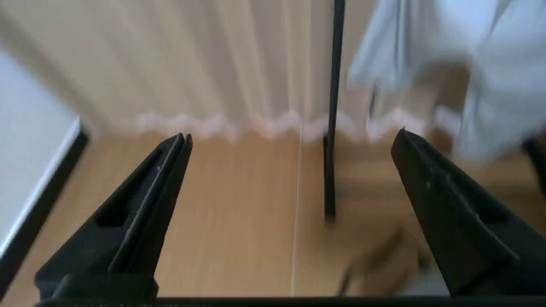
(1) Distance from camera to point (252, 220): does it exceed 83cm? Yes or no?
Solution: yes
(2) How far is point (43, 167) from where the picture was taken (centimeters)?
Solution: approximately 125.6cm
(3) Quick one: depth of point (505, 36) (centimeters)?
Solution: approximately 49.6cm
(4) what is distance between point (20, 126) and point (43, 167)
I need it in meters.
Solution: approximately 0.205m
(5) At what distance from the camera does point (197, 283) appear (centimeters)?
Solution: approximately 101.7cm
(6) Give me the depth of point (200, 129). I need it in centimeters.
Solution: approximately 134.8cm
